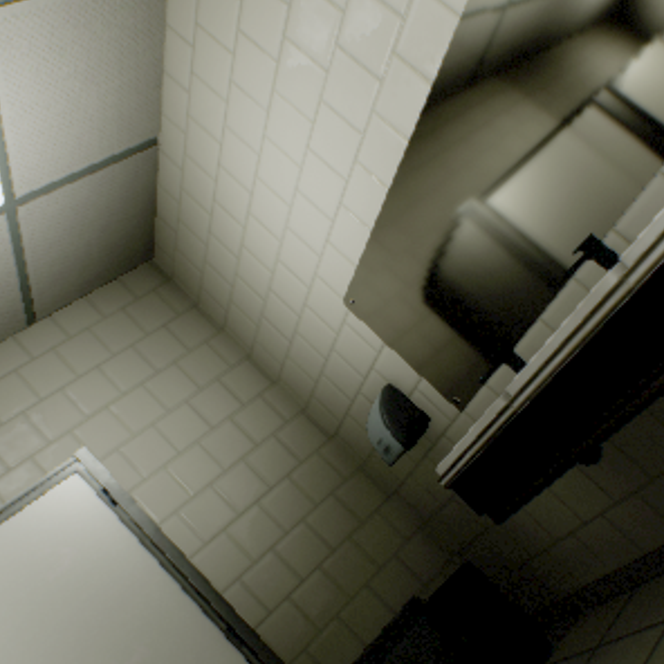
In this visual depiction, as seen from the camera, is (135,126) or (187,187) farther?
(187,187)

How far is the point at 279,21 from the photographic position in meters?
2.99

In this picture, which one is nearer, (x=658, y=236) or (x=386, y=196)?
(x=658, y=236)

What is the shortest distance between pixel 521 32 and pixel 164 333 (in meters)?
2.88

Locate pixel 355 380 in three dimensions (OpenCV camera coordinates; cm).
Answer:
(13, 28, 388)

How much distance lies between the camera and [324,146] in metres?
3.16

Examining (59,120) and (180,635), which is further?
(59,120)

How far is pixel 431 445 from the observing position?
3700 mm

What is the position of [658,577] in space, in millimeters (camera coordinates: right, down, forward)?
(1403, 1067, 2994)

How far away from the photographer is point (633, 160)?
2.25m

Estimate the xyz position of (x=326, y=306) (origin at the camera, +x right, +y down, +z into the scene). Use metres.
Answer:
(-0.03, -0.11, 3.73)

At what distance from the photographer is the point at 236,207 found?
151 inches

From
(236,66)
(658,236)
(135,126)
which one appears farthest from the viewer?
(135,126)

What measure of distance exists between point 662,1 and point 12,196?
2.84 m

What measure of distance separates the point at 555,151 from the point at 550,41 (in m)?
0.33

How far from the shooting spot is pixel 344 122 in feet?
9.88

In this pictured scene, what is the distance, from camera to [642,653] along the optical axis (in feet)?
8.13

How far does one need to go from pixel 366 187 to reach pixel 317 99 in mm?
403

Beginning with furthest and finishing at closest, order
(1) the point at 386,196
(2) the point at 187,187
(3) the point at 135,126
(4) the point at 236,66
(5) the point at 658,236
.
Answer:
(2) the point at 187,187 → (3) the point at 135,126 → (4) the point at 236,66 → (1) the point at 386,196 → (5) the point at 658,236

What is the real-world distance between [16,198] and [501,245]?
7.52 ft

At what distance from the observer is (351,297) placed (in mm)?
3550

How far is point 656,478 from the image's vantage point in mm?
2786

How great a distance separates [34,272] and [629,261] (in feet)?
10.6
